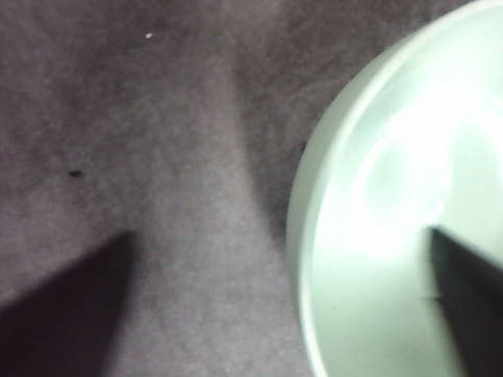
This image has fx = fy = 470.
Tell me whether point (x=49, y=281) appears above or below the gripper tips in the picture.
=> Below.
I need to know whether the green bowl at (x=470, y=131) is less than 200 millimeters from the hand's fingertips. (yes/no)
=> Yes.
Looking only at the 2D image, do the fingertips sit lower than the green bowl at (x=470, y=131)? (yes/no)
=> Yes.
